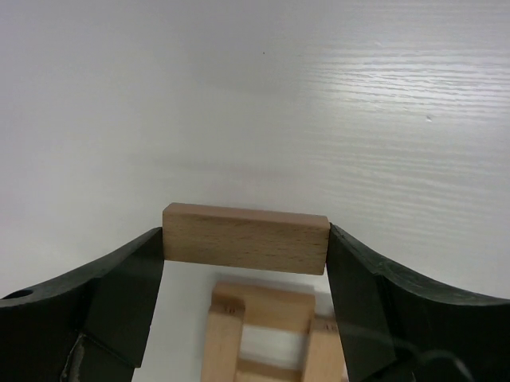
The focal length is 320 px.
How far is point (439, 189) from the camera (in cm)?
20.5
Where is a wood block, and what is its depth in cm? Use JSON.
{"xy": [282, 242], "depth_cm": 14.1}
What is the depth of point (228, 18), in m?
0.208
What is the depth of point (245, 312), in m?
0.225
